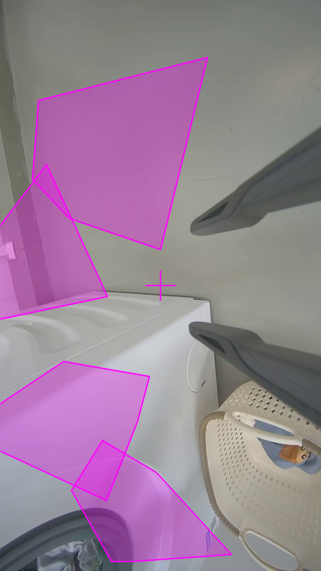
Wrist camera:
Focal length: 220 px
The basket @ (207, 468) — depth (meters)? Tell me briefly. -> Roughly 0.400 meters.
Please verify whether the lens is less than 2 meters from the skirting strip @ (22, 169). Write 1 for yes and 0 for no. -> 1
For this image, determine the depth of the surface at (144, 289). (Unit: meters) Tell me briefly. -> Approximately 0.556 meters.
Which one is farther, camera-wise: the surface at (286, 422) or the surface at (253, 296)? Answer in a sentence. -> The surface at (253, 296) is further away.
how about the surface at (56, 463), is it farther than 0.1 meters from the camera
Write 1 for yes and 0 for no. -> 1
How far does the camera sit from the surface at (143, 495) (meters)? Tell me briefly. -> Around 0.316 meters.
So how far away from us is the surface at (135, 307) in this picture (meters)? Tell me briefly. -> 0.436 meters or so.
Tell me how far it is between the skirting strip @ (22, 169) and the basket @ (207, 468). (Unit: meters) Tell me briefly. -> 1.012 meters
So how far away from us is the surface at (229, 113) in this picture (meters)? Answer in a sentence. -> It's roughly 0.342 meters from the lens.
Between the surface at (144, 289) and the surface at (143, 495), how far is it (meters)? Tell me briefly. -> Somewhere around 0.388 meters.
